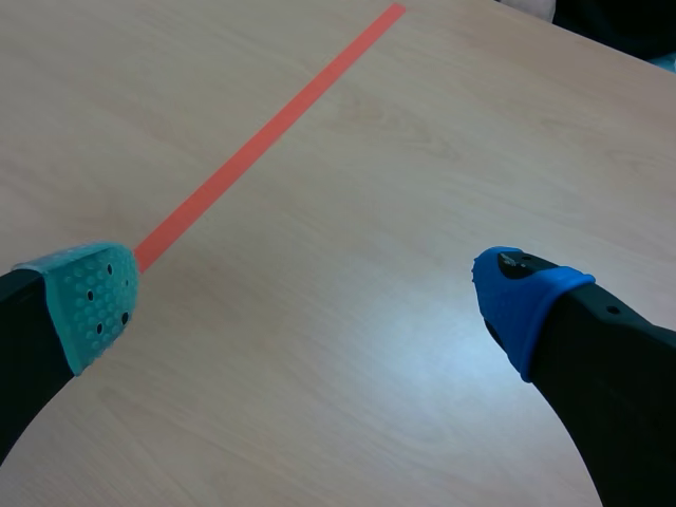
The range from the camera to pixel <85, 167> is 351mm.
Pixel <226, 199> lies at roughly 349mm from the camera.
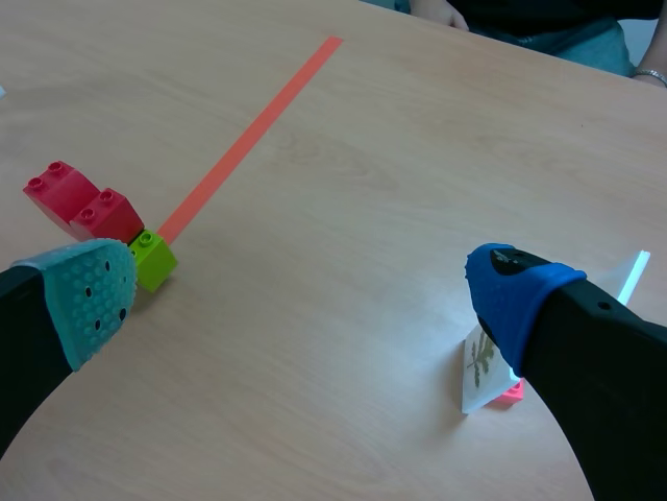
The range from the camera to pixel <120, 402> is 293mm.
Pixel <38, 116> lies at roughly 442mm from the camera.
